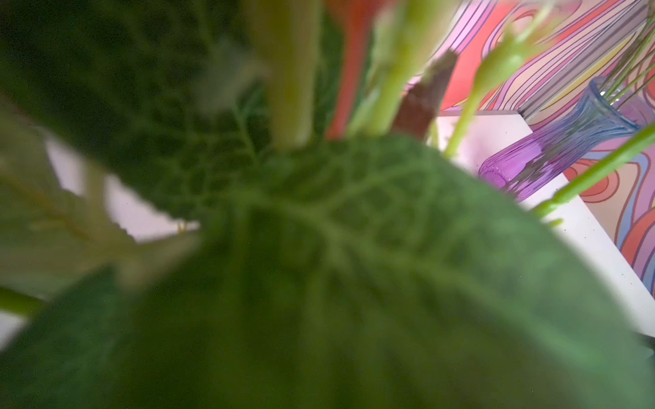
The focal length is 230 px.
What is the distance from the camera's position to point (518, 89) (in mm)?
626

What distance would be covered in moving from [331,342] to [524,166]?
0.538 m

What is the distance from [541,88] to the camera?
64.3 centimetres

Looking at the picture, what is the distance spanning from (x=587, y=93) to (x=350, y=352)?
506mm

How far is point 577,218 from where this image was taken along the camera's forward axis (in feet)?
1.720

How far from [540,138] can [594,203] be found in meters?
0.386

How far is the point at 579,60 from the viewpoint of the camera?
56.7 centimetres

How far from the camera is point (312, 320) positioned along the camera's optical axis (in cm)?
4.0

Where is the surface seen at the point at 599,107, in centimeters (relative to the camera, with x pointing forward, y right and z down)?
(31.9, 37.7, -12.2)

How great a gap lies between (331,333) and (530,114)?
92.7 cm

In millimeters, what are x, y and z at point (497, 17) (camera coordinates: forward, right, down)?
(437, 320, -328)

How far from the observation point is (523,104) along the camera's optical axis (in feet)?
2.253

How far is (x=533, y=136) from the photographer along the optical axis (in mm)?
409

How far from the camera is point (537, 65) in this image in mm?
565

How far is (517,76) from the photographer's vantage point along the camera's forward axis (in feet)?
1.909

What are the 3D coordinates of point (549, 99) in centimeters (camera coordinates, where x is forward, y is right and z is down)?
(64.2, 61.8, -26.8)
